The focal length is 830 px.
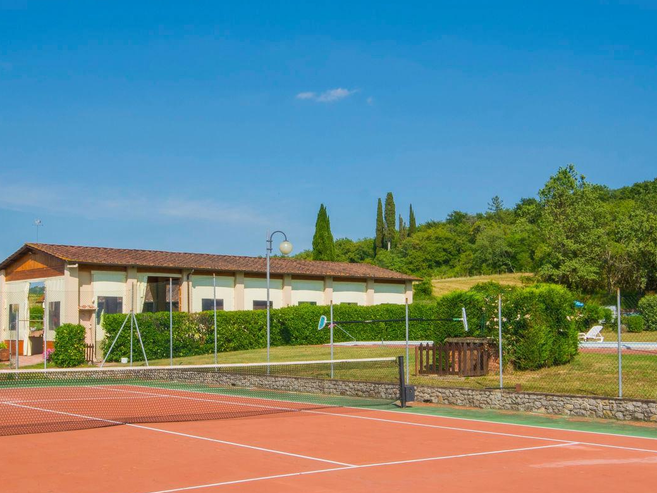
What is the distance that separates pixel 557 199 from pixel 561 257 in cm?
587

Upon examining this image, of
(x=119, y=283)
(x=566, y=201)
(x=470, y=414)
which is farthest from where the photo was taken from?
(x=566, y=201)

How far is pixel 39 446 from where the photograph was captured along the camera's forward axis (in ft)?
47.8

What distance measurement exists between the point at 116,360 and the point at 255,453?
82.2 ft

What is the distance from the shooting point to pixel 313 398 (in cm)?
2385

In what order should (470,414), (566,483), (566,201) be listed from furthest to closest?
(566,201), (470,414), (566,483)

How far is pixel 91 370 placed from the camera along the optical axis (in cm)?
3185

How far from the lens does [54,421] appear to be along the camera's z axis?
18692 mm

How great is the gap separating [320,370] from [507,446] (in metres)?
14.7

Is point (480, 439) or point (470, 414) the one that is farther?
point (470, 414)

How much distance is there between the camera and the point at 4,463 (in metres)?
12.7

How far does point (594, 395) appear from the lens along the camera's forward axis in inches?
737

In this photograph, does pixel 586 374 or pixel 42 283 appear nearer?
pixel 586 374

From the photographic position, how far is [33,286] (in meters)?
44.4

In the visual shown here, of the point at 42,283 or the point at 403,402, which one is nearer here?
the point at 403,402

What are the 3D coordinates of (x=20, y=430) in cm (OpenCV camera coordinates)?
(-623, 375, 1698)

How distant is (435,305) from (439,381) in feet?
53.8

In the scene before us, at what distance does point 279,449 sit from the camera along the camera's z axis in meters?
13.7

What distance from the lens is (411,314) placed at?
4316 centimetres

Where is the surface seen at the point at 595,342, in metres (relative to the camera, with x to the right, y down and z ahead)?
(11.92, 4.30, 36.10)

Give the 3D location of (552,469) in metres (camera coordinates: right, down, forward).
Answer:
(3.20, 3.18, 11.50)

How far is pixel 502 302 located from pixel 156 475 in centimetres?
1391

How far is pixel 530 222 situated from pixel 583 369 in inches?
2278
